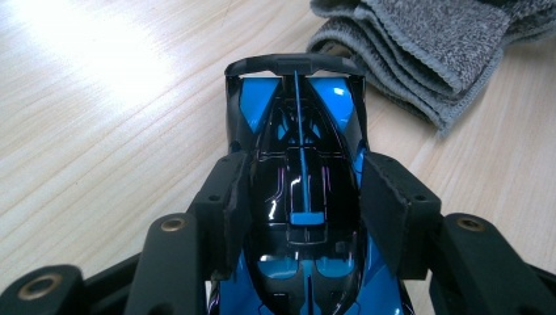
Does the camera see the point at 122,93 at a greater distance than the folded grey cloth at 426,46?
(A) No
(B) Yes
(B) Yes
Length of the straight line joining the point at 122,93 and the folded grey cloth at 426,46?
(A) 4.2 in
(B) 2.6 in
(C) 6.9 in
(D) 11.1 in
(C) 6.9 in
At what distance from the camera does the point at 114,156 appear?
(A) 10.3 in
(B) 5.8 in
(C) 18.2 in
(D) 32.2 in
(B) 5.8 in
